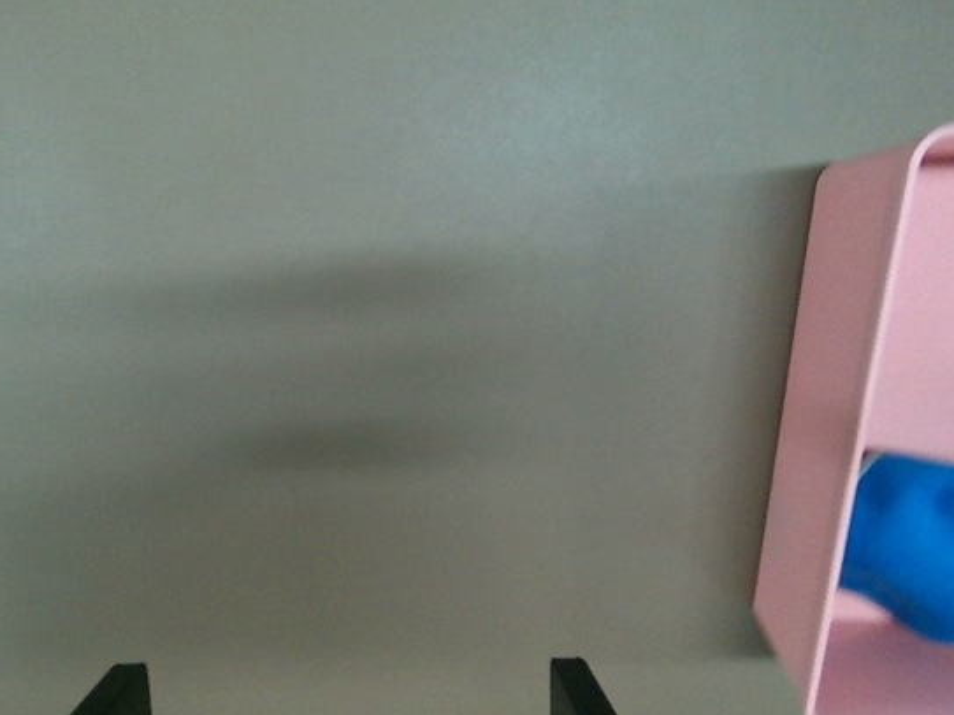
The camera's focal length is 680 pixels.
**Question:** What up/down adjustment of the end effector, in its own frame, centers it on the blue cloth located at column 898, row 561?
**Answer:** For the arm to point straight at the blue cloth located at column 898, row 561, its up/down shift in gripper coordinates is 5.0 cm down.

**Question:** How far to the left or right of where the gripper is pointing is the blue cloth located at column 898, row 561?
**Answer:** It's 31.2 cm to the right.

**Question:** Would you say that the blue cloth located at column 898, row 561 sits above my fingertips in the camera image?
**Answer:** Yes.

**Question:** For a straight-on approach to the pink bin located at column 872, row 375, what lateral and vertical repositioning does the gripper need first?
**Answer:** Approximately 24.1 cm to the right and 6.4 cm up.

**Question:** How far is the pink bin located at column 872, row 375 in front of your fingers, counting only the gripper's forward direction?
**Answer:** Roughly 16.7 cm ahead of the tips.

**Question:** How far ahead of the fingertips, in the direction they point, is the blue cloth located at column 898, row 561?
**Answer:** About 23.1 cm along the axis.

